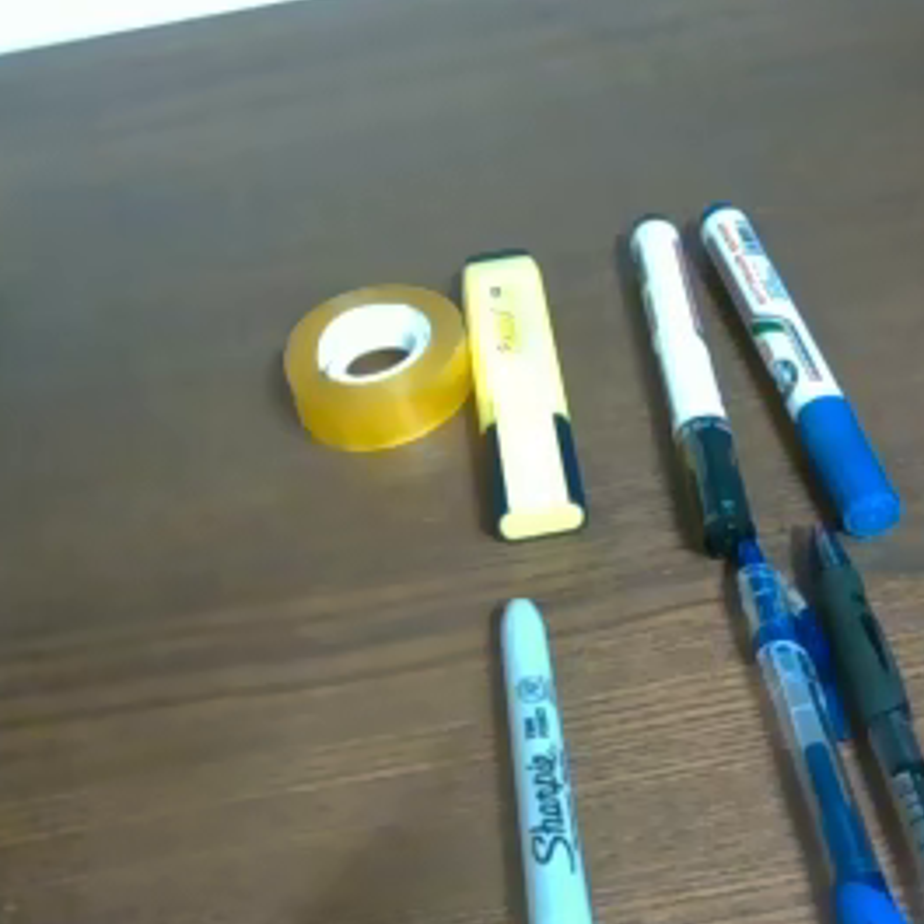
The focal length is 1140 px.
Nudge the tape roll at (369, 411) a little rightward in the picture: are the blue pen at (834, 439) and the tape roll at (369, 411) then further apart or closer together?
[A] further apart
[B] closer together
Answer: [B]
If a scanner bar swept this photo starting at its right side, which would it pass over sooner, the blue pen at (834, 439) or the Sharpie pen at (670, 309)?
[A] the blue pen
[B] the Sharpie pen
Answer: [A]
To help someone find the Sharpie pen at (670, 309), should I tell them to look right of the tape roll at (369, 411) in the image?
[A] no
[B] yes
Answer: [B]
